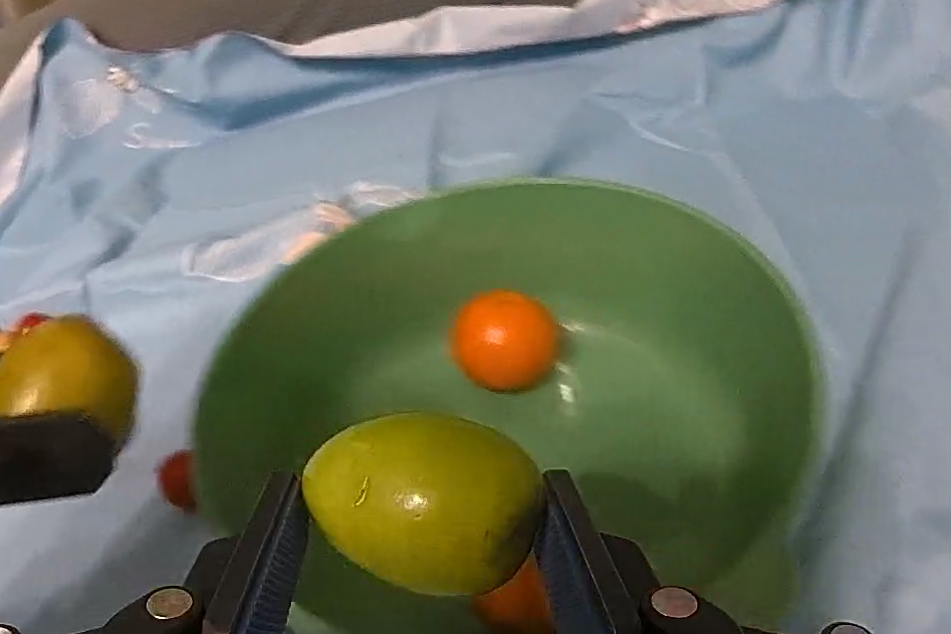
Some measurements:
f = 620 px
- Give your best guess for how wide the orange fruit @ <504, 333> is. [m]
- 0.047 metres, roughly.
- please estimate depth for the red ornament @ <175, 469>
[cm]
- It's about 26.0 centimetres away.
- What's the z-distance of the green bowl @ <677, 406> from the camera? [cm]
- Around 24.6 centimetres.
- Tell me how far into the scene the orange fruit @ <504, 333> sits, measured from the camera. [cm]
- Maybe 26.1 centimetres.
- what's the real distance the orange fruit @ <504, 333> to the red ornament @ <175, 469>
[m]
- Approximately 0.159 metres.
